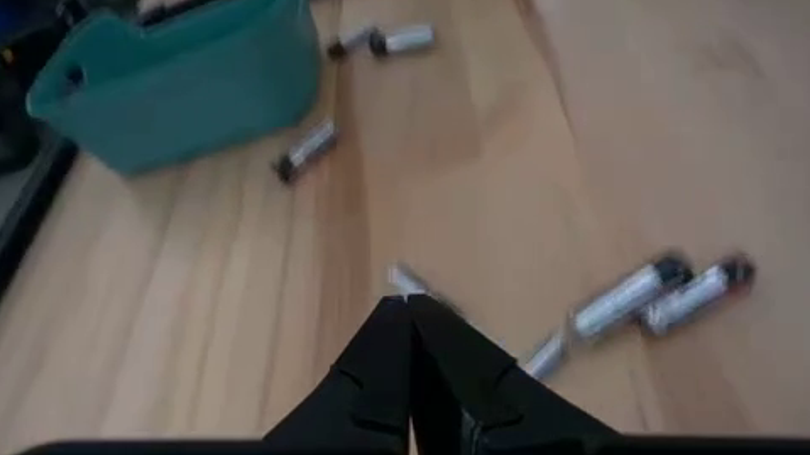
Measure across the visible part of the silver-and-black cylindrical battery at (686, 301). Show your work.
Actual size: about 4.6 cm
Edge pixels: (645, 326), (751, 263)
Size in pixels = sqrt((751 - 645)^2 + (326 - 263)^2) = 123 px
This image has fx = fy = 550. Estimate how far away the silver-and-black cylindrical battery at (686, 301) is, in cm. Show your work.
Distance from the camera = focal length * actual size / size in pixels = 550 * 4.6 / 123 = 20.6 cm
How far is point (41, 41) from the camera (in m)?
2.011
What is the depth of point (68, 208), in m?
0.427
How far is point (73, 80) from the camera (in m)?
0.431
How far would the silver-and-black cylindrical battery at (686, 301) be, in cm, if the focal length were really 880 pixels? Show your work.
Distance from the camera = focal length * actual size / size in pixels = 880 * 4.6 / 123 = 32.9 cm
